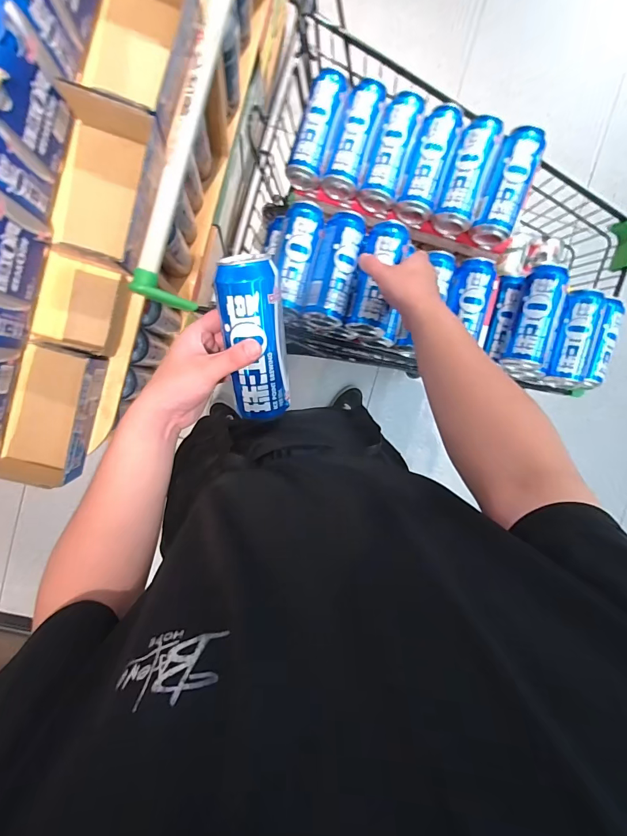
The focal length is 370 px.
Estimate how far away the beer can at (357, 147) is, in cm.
62.4
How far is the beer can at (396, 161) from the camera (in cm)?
62.5
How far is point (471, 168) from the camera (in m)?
0.586
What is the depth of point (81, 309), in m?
0.551
